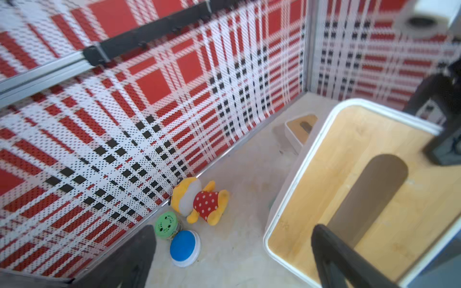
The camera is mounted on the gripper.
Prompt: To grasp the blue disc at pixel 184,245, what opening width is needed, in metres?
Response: Approx. 0.084 metres

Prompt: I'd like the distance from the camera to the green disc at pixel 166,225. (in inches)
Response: Approx. 19.0 inches

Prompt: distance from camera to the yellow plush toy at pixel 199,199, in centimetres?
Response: Approx. 49.6 centimetres

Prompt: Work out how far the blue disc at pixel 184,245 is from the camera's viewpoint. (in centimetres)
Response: Approx. 45.1 centimetres

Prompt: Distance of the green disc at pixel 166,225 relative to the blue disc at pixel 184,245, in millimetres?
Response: Approx. 80 millimetres

